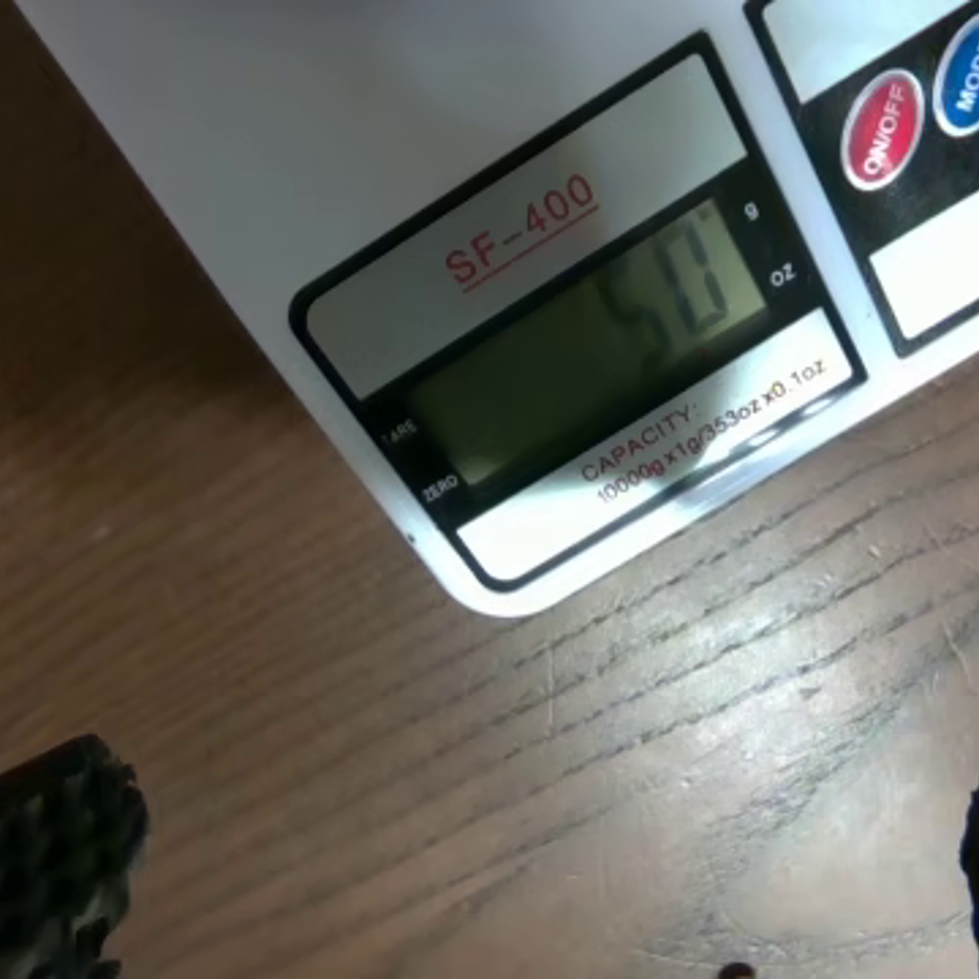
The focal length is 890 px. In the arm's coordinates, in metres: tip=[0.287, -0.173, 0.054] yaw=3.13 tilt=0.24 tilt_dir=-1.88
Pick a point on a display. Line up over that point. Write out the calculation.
Display: at (564, 371)
Going straight down, the gripper lands at: (532, 626)
Offset right in the picture: about 0.005 m
Offset up in the picture: about 0.041 m
Picture right, in the arm's axes = (cos(yaw), sin(yaw)) = (cos(3.13), sin(3.13)) = (-1.000, 0.012)
Picture up, in the arm's axes = (-sin(yaw), cos(yaw)) = (-0.012, -1.000)
Move = offset right * picture right + offset up * picture up = 0.005 * (-1.000, 0.012) + 0.041 * (-0.012, -1.000) = (-0.005, -0.041) m
New position = tip + move = (0.287, -0.173) + (-0.005, -0.041) = (0.282, -0.214) m
Length of the move = sqrt((-0.005)^2 + (-0.041)^2) = 0.041 m
Lined up to begin with (within 0.02 m)? 0.041 >= 0.02, so no
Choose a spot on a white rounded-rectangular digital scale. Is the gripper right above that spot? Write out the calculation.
White rounded-rectangular digital scale: at (599, 235)
Going straight down, the gripper lands at: (532, 626)
Offset right in the picture: about 0.009 m
Offset up in the picture: about 0.061 m
Picture right, in the arm's axes = (cos(yaw), sin(yaw)) = (cos(3.13), sin(3.13)) = (-1.000, 0.012)
Picture up, in the arm's axes = (-sin(yaw), cos(yaw)) = (-0.012, -1.000)
Move = offset right * picture right + offset up * picture up = 0.009 * (-1.000, 0.012) + 0.061 * (-0.012, -1.000) = (-0.010, -0.061) m
New position = tip + move = (0.287, -0.173) + (-0.010, -0.061) = (0.277, -0.234) m
Length of the move = sqrt((-0.010)^2 + (-0.061)^2) = 0.062 m
Lined up (within 0.02 m)? 0.062 >= 0.02, so no
